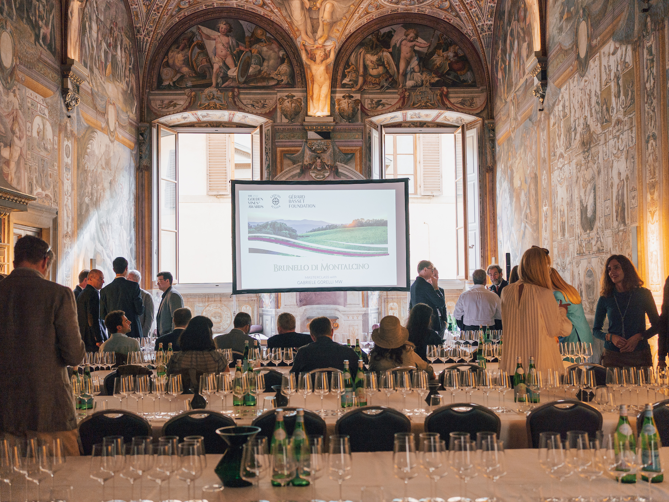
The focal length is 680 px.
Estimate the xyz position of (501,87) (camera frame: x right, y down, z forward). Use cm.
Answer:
(336, -328, 1364)

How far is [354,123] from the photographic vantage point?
47.0 feet

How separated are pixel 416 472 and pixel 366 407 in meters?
1.31

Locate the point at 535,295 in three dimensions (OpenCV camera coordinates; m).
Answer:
(1.48, 0.32, 5.00)

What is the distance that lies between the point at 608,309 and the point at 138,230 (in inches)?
406

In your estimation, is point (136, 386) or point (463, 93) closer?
point (136, 386)

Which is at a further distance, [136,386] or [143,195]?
[143,195]

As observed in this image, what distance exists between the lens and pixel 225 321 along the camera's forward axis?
14252 mm

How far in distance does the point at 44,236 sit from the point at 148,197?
14.5ft

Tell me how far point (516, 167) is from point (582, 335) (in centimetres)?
681

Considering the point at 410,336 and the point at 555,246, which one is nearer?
the point at 410,336

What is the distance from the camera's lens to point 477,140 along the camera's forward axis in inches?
569

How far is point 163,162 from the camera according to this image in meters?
14.6

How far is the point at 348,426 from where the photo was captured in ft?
12.2

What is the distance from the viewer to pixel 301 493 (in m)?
2.59

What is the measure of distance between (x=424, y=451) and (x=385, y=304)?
1185cm

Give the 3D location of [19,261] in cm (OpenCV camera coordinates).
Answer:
(-174, 6, 372)

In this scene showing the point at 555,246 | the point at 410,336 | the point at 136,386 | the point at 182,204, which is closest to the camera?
the point at 136,386

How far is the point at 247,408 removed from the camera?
4.44m

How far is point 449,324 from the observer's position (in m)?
13.0

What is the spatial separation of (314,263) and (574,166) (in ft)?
17.0

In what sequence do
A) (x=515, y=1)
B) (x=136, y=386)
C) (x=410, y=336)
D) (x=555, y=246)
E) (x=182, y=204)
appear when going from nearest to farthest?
(x=136, y=386) → (x=410, y=336) → (x=555, y=246) → (x=515, y=1) → (x=182, y=204)

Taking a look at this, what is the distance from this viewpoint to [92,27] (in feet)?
38.1
